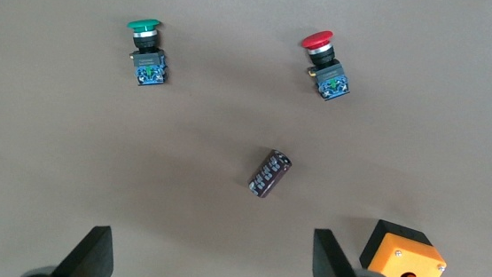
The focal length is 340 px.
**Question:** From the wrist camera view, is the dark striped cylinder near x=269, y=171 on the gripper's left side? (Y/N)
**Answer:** N.

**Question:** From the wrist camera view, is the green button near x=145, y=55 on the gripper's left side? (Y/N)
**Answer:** Y.

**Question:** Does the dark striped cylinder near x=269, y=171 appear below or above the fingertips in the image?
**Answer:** Above.

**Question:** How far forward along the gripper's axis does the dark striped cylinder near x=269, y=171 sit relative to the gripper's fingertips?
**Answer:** 28.9 cm.

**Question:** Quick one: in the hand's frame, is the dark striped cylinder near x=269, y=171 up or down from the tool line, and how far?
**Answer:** Down: 5.3 cm.

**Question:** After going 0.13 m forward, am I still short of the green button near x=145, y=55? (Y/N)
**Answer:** Y.

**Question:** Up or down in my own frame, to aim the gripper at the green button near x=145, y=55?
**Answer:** Up.

